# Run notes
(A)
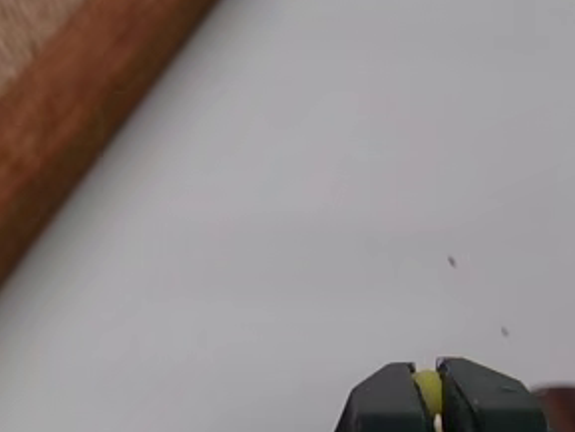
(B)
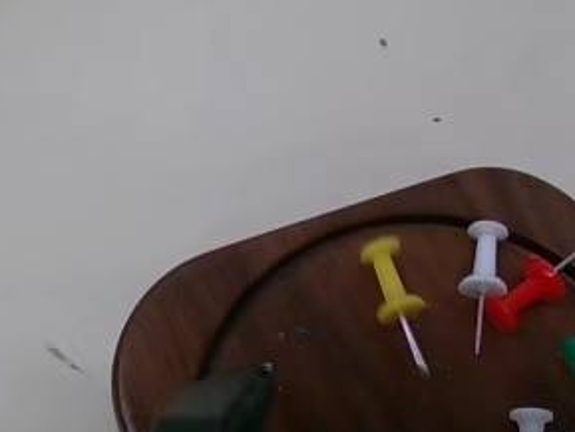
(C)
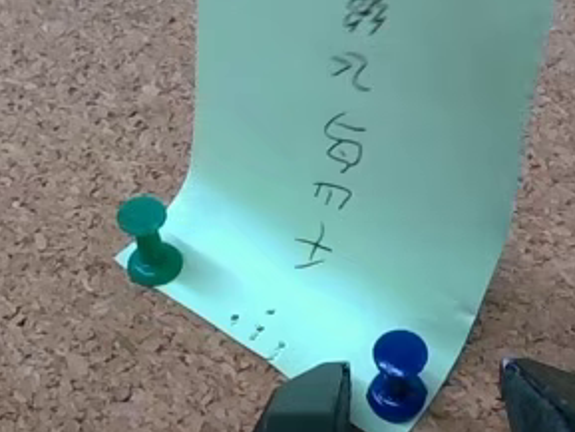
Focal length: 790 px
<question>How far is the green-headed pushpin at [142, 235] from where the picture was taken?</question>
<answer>4.2 inches</answer>
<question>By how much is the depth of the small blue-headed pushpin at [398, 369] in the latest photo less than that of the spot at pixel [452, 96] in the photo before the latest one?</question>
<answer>2.9 inches</answer>
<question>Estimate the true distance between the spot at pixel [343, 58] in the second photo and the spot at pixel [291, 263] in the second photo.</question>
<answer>2.1 inches</answer>
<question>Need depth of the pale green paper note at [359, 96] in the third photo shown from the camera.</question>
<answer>3.7 inches</answer>
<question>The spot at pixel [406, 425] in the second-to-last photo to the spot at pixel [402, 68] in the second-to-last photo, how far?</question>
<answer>3.1 inches</answer>
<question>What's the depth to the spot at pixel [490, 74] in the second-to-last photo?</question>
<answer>6.7 inches</answer>
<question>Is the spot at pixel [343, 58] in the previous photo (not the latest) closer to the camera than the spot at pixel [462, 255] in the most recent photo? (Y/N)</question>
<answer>N</answer>
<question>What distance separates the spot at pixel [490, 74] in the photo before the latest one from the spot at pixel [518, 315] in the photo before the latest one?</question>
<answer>2.3 inches</answer>
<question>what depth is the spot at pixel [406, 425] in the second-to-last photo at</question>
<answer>4.9 inches</answer>
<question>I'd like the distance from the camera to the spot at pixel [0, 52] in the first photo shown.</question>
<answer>7.1 inches</answer>
